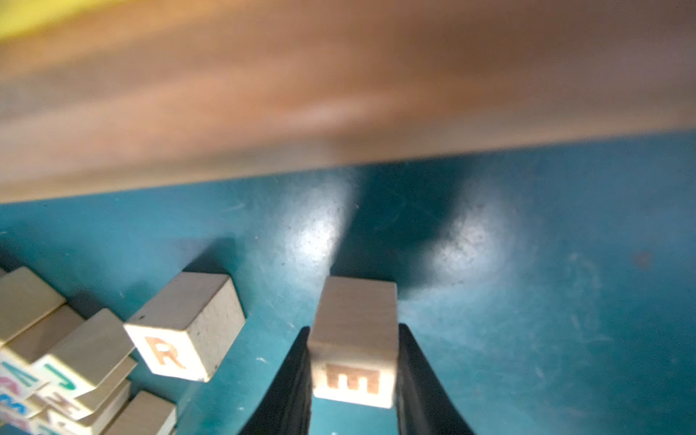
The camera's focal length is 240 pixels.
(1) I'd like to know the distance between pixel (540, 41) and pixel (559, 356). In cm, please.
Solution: 11.4
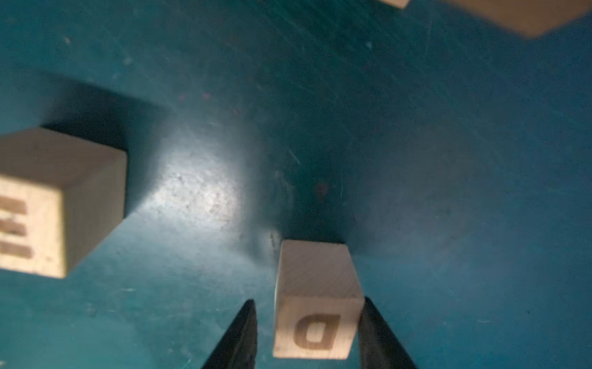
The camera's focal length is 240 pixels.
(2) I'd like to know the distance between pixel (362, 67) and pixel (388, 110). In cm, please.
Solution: 1.8
